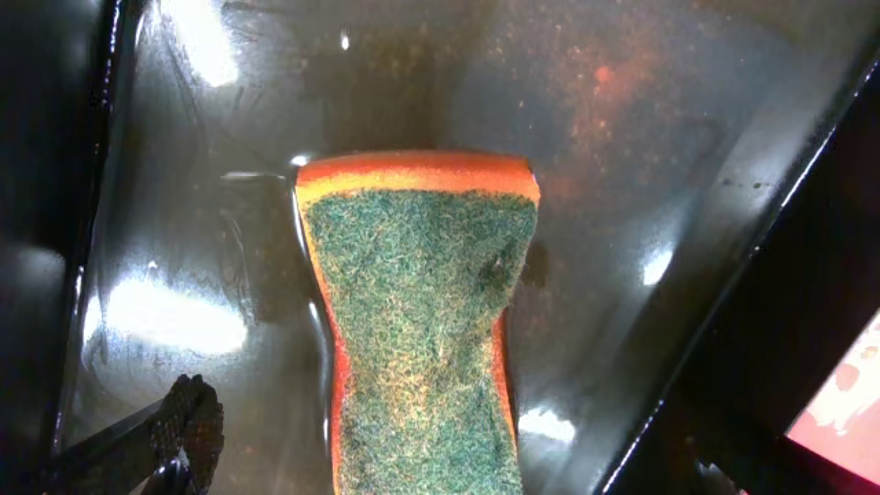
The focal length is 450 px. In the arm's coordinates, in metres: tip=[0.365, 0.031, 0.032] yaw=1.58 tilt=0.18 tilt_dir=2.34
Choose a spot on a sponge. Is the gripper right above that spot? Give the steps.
Sponge: pixel (420, 219)
Where the gripper would land: (431, 369)
Offset right in the image ≈ -0.003 m
Offset up in the image ≈ 0.038 m
Image right, in the arm's axes = (cos(yaw), sin(yaw)) = (cos(1.58), sin(1.58)) = (-0.009, 1.000)
Image up, in the arm's axes = (-sin(yaw), cos(yaw)) = (-1.000, -0.009)
Move = offset right × image right + offset up × image up = -0.003 × (-0.009, 1.000) + 0.038 × (-1.000, -0.009) = (-0.038, -0.003) m
Target = tip + move = (0.365, 0.031) + (-0.038, -0.003) = (0.327, 0.028) m
Length of the move = √((-0.038)² + (-0.003)²) = 0.038 m
Lined up (within 0.02 m)? 0.038 ≥ 0.02, so no
